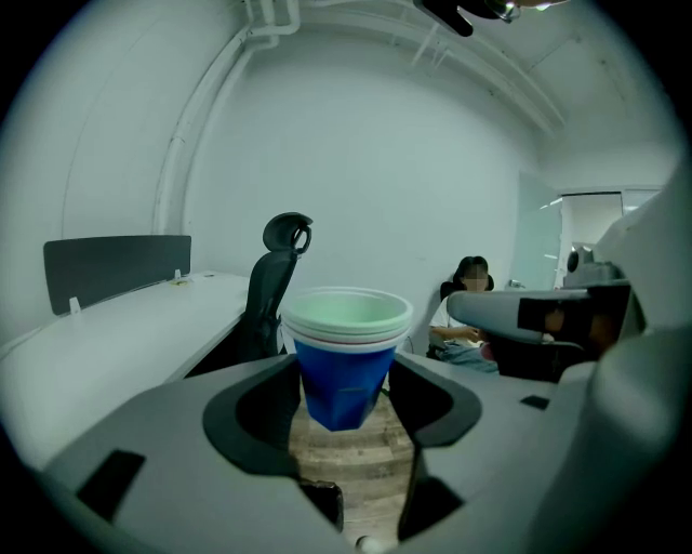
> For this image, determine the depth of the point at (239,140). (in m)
0.838
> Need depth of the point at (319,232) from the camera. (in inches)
43.3
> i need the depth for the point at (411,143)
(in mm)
1051
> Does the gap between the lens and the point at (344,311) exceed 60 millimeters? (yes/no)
Yes
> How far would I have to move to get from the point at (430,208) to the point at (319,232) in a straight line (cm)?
90.0
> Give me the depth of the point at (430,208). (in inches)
46.1
